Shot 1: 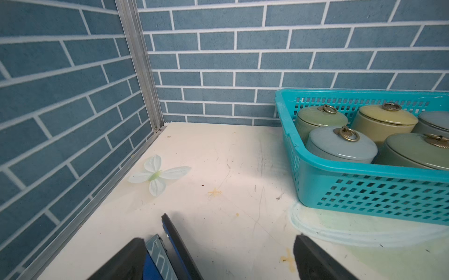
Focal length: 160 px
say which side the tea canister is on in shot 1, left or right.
right
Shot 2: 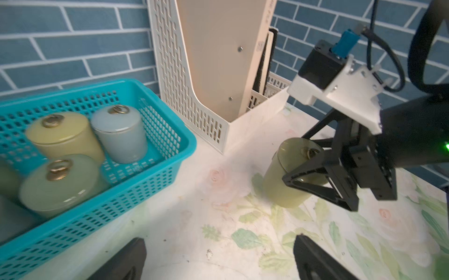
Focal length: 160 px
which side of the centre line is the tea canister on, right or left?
left
